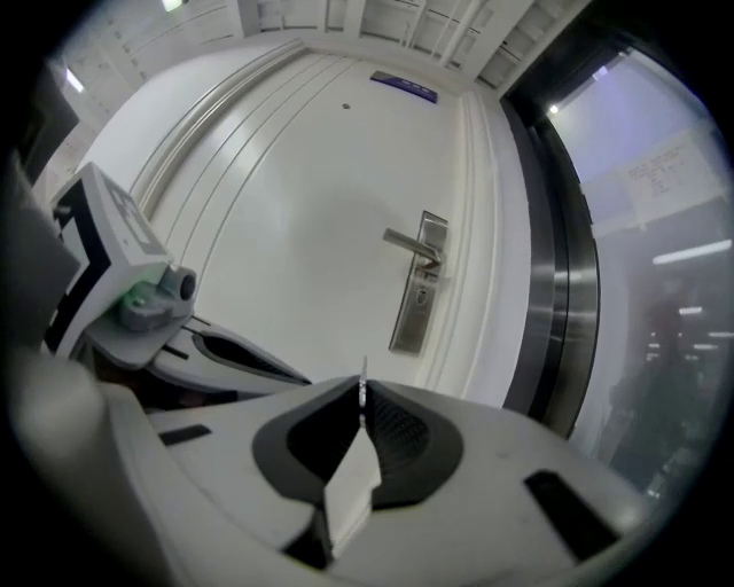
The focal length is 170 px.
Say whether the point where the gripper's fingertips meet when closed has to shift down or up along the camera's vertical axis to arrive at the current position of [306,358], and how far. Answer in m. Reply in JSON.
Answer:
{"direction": "down", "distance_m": 0.078}

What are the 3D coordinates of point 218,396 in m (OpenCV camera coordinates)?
(-0.072, 0.051, 0.061)

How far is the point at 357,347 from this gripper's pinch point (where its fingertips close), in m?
0.235

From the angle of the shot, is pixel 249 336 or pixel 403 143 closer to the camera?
pixel 249 336

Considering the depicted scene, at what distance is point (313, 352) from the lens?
0.317 metres

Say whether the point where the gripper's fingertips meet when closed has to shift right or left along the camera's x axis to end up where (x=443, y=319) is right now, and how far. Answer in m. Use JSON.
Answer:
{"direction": "right", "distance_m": 0.168}

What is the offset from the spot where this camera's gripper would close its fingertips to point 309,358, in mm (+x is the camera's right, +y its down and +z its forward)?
(-104, 78, 208)

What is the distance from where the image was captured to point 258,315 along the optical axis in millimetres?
303

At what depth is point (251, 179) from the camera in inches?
12.51

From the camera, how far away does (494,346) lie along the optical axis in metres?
0.351

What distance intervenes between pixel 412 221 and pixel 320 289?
0.254 m

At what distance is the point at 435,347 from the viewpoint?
0.333 meters

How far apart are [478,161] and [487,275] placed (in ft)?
1.183

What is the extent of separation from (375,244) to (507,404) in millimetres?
538

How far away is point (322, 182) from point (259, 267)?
0.231 metres

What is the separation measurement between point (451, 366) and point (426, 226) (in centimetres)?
31.3

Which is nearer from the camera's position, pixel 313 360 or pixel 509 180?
pixel 313 360

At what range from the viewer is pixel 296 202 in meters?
0.333

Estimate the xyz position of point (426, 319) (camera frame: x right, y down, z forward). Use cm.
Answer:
(12.6, 5.9, 35.1)

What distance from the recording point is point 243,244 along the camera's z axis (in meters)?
0.307

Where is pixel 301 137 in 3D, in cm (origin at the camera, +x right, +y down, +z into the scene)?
(-17.0, -40.3, 34.6)

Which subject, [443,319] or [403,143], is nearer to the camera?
[443,319]

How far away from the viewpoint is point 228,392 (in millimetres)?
63

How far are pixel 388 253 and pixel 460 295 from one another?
0.179 m

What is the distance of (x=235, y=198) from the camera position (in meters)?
0.309
